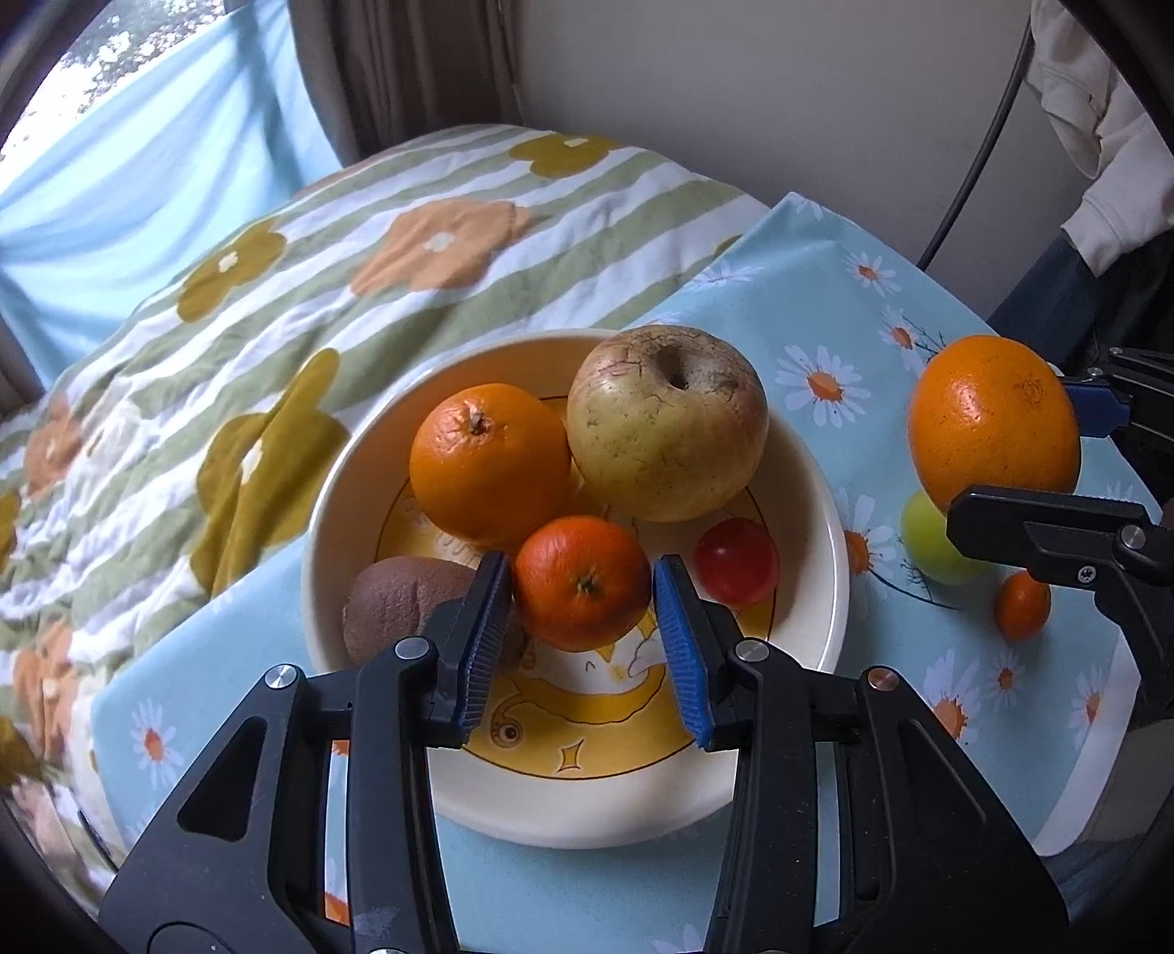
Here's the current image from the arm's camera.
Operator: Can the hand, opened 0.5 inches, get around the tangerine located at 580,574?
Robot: No.
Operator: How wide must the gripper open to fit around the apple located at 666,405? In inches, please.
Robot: 2.6 inches.
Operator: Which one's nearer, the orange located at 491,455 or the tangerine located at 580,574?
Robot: The tangerine.
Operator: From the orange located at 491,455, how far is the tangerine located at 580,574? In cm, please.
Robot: 6.0 centimetres.
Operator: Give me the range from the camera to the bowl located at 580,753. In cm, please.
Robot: 13.1 centimetres.
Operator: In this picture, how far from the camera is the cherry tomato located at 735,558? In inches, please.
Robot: 5.7 inches.
